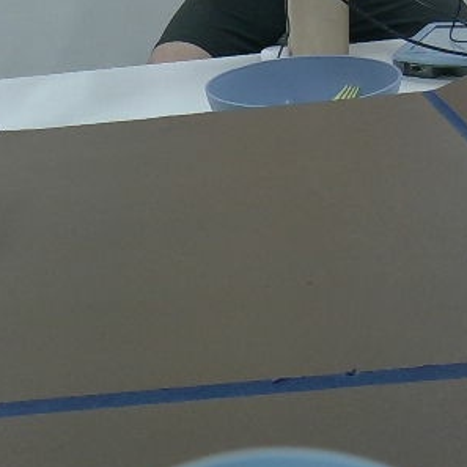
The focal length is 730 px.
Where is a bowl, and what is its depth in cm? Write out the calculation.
Location: (290, 79)
Endpoints: (206, 88), (398, 70)
Apparent size = √((398 - 206)² + (88 - 70)²) = 193 px
Physical size ≈ 19.7 cm
Depth = focal length × physical size / apparent size = 730 × 19.7 / 193 = 74.5 cm
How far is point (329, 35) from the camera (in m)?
1.17
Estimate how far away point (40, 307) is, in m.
0.38
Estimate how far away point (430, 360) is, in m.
0.31
